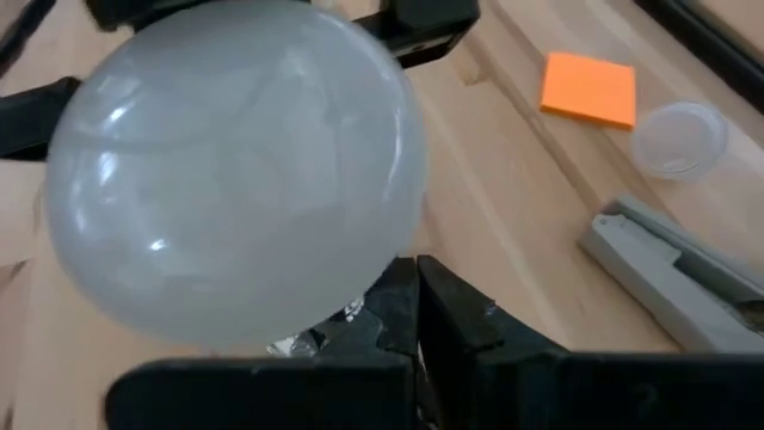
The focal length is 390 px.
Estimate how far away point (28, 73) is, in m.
0.356
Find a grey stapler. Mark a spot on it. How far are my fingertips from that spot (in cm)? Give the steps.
Where the fingertips would meet: at (419, 280), depth ~ 10.9 cm
Grey stapler: at (698, 292), depth ~ 22.3 cm
Forward = object depth - fingertip depth = 22.3 - 10.9 = 11.4 cm
Right of the fingertips ~ 17.3 cm
Down from the fingertips ~ 2.6 cm
Total distance = sqrt(forward**2 + right**2 + down**2) = sqrt(11.4**2 + 17.3**2 + 2.6**2) = 20.9 cm
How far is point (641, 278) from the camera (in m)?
0.231
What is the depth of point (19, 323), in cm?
23.8
